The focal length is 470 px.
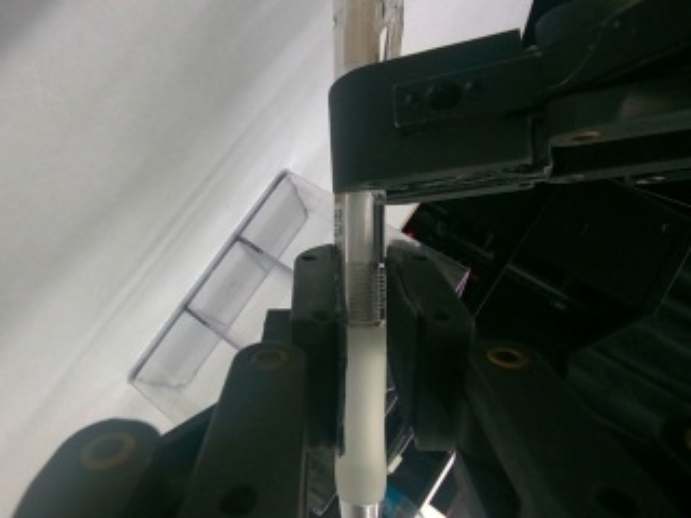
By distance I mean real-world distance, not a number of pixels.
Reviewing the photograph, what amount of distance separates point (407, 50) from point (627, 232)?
182.0 cm

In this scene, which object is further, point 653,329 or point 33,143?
point 653,329

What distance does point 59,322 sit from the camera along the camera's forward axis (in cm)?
15.4

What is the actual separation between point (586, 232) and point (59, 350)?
6.351 ft

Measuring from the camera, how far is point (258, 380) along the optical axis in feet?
0.217

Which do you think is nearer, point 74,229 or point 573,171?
point 573,171

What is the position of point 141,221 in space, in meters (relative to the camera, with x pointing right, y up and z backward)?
(-0.073, 0.014, -0.163)

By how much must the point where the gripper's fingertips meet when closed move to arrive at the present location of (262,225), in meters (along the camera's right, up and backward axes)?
(-0.044, 0.025, -0.123)

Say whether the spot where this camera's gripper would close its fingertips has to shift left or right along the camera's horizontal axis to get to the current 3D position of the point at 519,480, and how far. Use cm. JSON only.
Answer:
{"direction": "right", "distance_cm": 1.7}

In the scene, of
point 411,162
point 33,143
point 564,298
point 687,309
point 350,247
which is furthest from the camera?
point 687,309

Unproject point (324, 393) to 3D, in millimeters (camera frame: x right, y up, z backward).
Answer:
(-4, -23, -80)

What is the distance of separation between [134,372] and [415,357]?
0.172m

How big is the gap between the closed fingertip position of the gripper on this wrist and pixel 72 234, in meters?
0.092

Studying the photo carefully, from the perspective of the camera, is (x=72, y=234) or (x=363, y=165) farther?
(x=72, y=234)

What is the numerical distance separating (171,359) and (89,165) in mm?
123

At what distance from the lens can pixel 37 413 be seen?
0.552 ft

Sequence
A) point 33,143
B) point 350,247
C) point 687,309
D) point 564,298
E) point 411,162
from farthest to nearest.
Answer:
point 687,309 → point 564,298 → point 33,143 → point 350,247 → point 411,162

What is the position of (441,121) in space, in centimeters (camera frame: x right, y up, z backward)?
(1.4, 2.0, -7.0)

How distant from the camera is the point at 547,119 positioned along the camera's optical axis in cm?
7.8

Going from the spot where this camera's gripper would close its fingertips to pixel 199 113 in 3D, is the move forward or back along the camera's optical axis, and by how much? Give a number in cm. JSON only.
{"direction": "forward", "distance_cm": 4.7}

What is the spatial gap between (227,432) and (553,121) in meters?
0.068

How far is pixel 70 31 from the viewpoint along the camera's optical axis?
108 mm

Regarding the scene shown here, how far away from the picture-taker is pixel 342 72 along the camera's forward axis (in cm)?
8.8

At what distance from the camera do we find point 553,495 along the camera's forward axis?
0.156 ft

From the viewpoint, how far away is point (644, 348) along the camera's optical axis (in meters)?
2.810

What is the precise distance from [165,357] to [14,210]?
0.118m

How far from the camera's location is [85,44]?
113 millimetres
